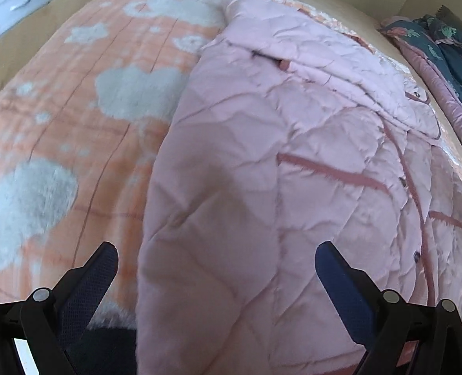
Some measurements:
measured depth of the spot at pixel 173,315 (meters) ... 0.11
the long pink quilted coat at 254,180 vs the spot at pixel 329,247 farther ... long pink quilted coat at 254,180
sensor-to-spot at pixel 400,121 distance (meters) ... 0.33
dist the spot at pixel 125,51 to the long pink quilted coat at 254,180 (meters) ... 0.24
